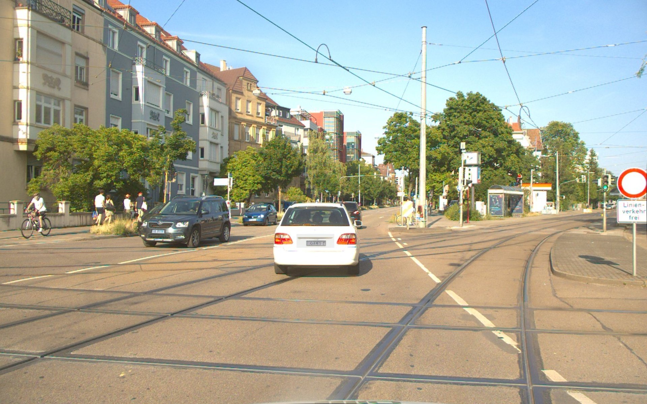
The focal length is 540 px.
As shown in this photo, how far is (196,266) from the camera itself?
12.9m

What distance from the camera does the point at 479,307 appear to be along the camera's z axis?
8.21 meters

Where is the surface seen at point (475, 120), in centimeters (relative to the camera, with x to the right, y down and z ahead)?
(1603, -812, 5948)

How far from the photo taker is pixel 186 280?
10.7 metres

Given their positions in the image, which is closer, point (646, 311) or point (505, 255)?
point (646, 311)

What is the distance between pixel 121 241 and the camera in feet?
69.7

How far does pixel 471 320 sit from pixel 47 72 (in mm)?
31829

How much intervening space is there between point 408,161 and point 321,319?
159 feet

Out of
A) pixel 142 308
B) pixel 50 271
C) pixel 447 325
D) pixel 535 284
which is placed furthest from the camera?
pixel 50 271

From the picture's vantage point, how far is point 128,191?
111ft

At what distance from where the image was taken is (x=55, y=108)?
108 ft

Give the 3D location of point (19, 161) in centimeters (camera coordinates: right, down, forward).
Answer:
(-1763, -205, 3099)

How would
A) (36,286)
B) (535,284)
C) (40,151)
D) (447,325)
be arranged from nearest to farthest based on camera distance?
1. (447,325)
2. (36,286)
3. (535,284)
4. (40,151)

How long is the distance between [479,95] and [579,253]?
48.6 metres

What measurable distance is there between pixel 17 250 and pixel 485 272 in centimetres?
1404

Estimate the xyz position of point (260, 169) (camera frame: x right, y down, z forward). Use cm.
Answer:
(-633, -262, 5080)

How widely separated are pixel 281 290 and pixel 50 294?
3.78 metres

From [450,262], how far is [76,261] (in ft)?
31.6

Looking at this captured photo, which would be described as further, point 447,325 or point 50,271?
point 50,271

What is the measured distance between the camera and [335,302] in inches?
332

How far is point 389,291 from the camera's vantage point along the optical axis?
951 centimetres

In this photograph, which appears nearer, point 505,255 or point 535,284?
point 535,284

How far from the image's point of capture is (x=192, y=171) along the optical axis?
54.1 metres
